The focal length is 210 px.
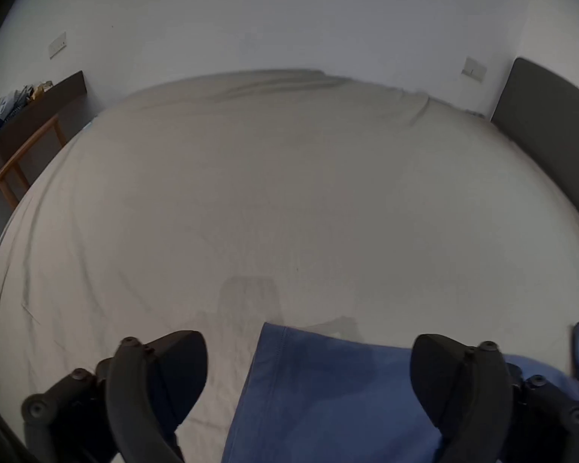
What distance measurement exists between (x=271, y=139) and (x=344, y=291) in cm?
28.4

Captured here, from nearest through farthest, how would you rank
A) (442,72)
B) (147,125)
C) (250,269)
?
(250,269) → (147,125) → (442,72)

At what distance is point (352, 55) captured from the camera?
2.225ft

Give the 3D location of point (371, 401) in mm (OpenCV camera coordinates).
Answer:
(57, 127, 118)

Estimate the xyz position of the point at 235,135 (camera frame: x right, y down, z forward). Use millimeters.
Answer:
(-102, -175, 362)

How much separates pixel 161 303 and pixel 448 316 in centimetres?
27.9

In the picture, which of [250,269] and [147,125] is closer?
[250,269]

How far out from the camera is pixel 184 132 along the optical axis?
0.377 m

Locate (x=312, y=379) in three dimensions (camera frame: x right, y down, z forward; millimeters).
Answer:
(14, 106, 128)

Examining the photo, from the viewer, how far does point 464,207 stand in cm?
26.5

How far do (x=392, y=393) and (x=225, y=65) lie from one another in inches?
42.34

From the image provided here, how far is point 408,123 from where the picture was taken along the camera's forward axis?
0.458 m

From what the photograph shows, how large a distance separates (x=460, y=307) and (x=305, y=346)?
0.547 ft

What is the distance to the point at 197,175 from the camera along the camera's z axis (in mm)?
287

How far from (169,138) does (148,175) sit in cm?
12.4

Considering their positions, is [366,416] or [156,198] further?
[156,198]

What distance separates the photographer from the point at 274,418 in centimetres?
11.6

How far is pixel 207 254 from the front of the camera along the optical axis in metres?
0.207

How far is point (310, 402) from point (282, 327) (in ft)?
0.210

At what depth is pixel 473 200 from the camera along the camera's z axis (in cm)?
27.7

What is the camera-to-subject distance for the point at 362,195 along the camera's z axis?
0.267 m

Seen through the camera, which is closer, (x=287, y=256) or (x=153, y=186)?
(x=287, y=256)

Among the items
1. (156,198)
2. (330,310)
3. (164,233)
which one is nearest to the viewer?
(330,310)
